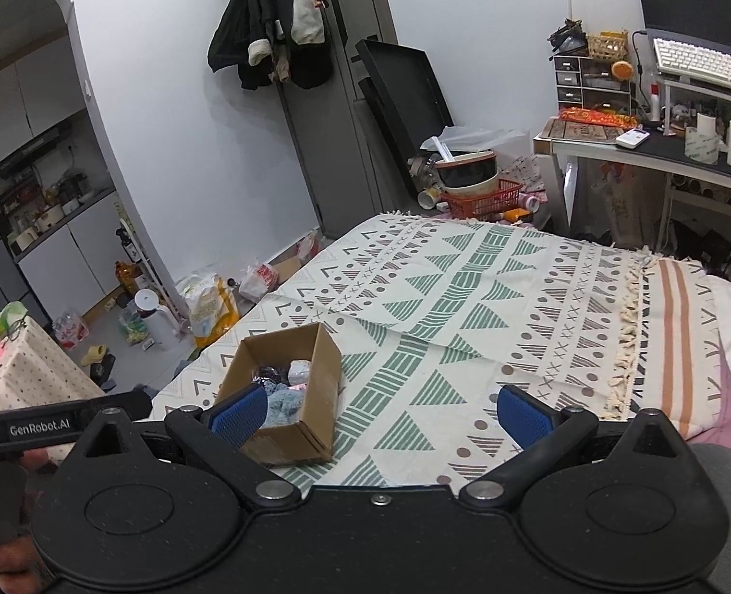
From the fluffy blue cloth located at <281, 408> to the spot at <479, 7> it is 126.1 cm.
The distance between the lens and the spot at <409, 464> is 41.1 cm.
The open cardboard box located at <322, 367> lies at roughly 50.6 cm from the camera.
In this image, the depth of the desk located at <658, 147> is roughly 51.5 cm.
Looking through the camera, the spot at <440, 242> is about 82.6 cm away.
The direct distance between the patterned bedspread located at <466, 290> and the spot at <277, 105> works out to 155.4 cm.
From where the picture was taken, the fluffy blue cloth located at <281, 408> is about 45.5 cm away.
